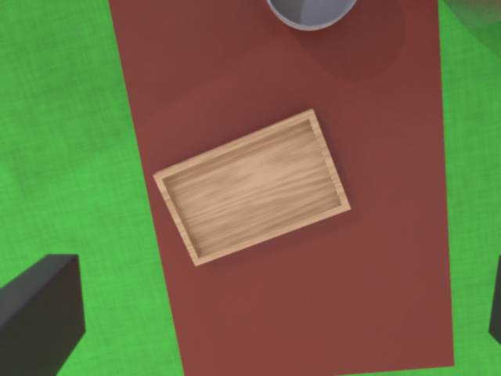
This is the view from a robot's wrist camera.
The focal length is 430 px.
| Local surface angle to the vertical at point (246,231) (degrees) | 89 |
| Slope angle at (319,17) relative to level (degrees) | 0 |
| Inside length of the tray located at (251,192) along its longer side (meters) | 0.10 |
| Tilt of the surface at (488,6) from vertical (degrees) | 0 |
